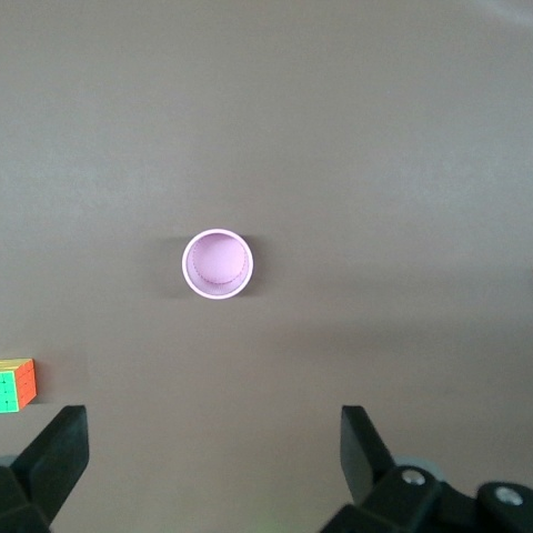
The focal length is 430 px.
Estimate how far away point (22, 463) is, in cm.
11.6
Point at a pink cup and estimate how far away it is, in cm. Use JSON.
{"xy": [218, 260], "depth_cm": 63.8}
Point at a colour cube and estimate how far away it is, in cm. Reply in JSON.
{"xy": [6, 383], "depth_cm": 59.2}
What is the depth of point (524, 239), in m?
0.66
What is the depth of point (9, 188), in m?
0.62
